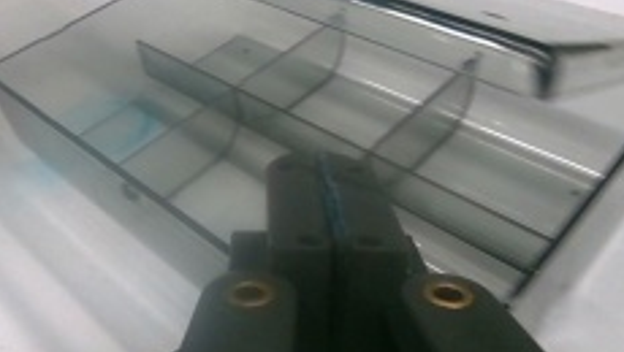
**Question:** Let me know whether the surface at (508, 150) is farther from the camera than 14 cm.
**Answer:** Yes.

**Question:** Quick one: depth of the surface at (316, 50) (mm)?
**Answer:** About 243 mm.

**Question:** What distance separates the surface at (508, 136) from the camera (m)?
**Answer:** About 0.21 m.

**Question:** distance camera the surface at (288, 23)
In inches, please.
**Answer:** About 11 in.

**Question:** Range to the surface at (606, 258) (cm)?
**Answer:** About 17 cm.

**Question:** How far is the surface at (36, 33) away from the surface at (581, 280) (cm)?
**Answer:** About 28 cm.

